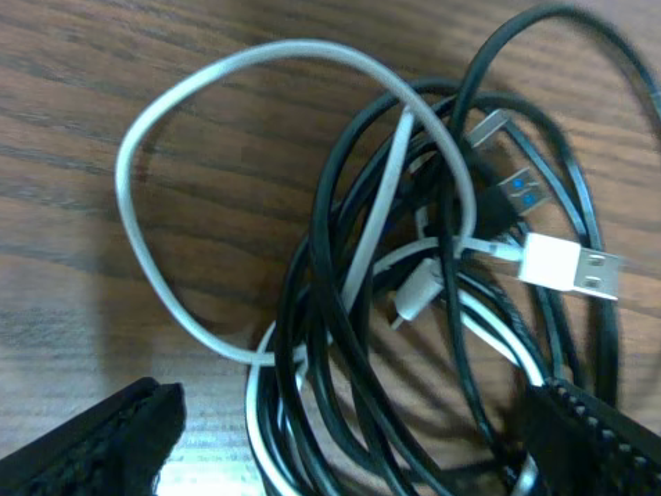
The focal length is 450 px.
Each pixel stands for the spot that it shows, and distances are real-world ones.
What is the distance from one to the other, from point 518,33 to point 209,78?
0.112 m

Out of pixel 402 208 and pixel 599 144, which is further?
pixel 599 144

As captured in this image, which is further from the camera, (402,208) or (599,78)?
(599,78)

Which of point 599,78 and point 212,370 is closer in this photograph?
point 212,370

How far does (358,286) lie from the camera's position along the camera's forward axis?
0.113 m

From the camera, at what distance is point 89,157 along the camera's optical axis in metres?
0.125

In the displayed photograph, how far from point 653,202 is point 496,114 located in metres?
0.085

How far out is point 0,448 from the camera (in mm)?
118

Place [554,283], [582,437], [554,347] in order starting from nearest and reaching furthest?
[582,437]
[554,283]
[554,347]

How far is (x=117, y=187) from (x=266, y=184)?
0.040 m

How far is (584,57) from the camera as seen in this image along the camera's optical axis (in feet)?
0.553

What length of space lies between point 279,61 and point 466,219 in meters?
0.075

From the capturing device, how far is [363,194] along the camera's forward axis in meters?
0.120

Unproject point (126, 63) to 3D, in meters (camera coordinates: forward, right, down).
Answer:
(0.128, -0.056, -0.051)

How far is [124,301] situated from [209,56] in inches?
2.92

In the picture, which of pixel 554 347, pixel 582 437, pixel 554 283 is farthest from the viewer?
pixel 554 347

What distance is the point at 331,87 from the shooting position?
142 millimetres

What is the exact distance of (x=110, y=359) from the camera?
0.411 ft

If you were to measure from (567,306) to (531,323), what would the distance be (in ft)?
0.058

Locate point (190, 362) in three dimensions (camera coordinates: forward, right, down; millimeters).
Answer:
(130, -40, 33)

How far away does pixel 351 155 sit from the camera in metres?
0.142

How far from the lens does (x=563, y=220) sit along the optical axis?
165mm

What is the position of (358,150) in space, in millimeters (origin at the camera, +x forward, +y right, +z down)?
(143, 9, -31)
